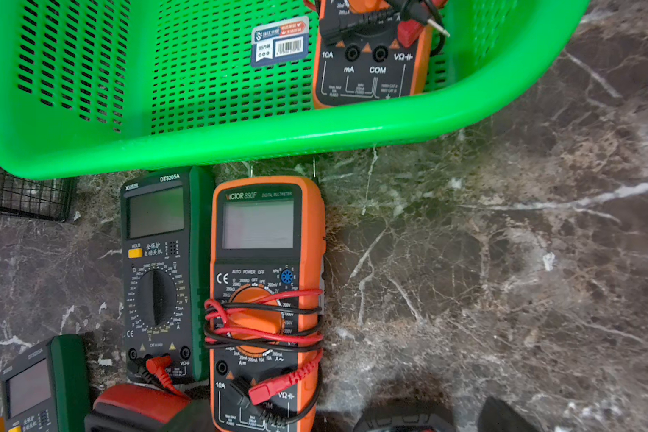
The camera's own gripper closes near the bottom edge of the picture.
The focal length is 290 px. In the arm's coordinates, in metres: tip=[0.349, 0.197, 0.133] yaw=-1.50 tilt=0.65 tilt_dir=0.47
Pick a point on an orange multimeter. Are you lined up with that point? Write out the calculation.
Orange multimeter: pixel (264, 337)
Spot straight below the gripper: (392, 350)
Offset right in the image ≈ -0.071 m
Offset up in the image ≈ 0.012 m
Image right, in the arm's axes = (cos(yaw), sin(yaw)) = (cos(-1.50), sin(-1.50)) = (0.071, -0.997)
Image up, in the arm's axes = (-sin(yaw), cos(yaw)) = (0.997, 0.071)
Move = offset right × image right + offset up × image up = -0.071 × (0.071, -0.997) + 0.012 × (0.997, 0.071) = (0.007, 0.072) m
Goal = tip + move = (0.349, 0.197) + (0.007, 0.072) = (0.356, 0.269) m
Distance to move = √(0.007² + 0.072²) = 0.072 m
Lined up (within 0.02 m)? 0.072 ≥ 0.02, so no
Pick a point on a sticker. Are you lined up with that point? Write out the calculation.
Sticker: pixel (278, 39)
Spot straight below the gripper: (392, 350)
Offset right in the image ≈ -0.091 m
Offset up in the image ≈ 0.240 m
Image right, in the arm's axes = (cos(yaw), sin(yaw)) = (cos(-1.50), sin(-1.50)) = (0.071, -0.997)
Image up, in the arm's axes = (-sin(yaw), cos(yaw)) = (0.997, 0.071)
Move = offset right × image right + offset up × image up = -0.091 × (0.071, -0.997) + 0.240 × (0.997, 0.071) = (0.233, 0.108) m
Goal = tip + move = (0.349, 0.197) + (0.233, 0.108) = (0.582, 0.305) m
Distance to move = √(0.233² + 0.108²) = 0.257 m
Lined up (within 0.02 m)? 0.257 ≥ 0.02, so no
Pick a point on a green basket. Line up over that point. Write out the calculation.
Green basket: pixel (117, 85)
Spot straight below the gripper: (392, 350)
Offset right in the image ≈ -0.253 m
Offset up in the image ≈ 0.220 m
Image right, in the arm's axes = (cos(yaw), sin(yaw)) = (cos(-1.50), sin(-1.50)) = (0.071, -0.997)
Image up, in the arm's axes = (-sin(yaw), cos(yaw)) = (0.997, 0.071)
Move = offset right × image right + offset up × image up = -0.253 × (0.071, -0.997) + 0.220 × (0.997, 0.071) = (0.201, 0.268) m
Goal = tip + move = (0.349, 0.197) + (0.201, 0.268) = (0.550, 0.465) m
Distance to move = √(0.201² + 0.268²) = 0.335 m
Lined up before the move (within 0.02 m)? 0.335 ≥ 0.02, so no
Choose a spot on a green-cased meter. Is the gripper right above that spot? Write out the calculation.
Green-cased meter: pixel (168, 198)
Spot straight below the gripper: (392, 350)
Offset right in the image ≈ -0.186 m
Offset up in the image ≈ 0.113 m
Image right, in the arm's axes = (cos(yaw), sin(yaw)) = (cos(-1.50), sin(-1.50)) = (0.071, -0.997)
Image up, in the arm's axes = (-sin(yaw), cos(yaw)) = (0.997, 0.071)
Move = offset right × image right + offset up × image up = -0.186 × (0.071, -0.997) + 0.113 × (0.997, 0.071) = (0.099, 0.193) m
Goal = tip + move = (0.349, 0.197) + (0.099, 0.193) = (0.448, 0.390) m
Distance to move = √(0.099² + 0.193²) = 0.217 m
Lined up (within 0.02 m)? 0.217 ≥ 0.02, so no
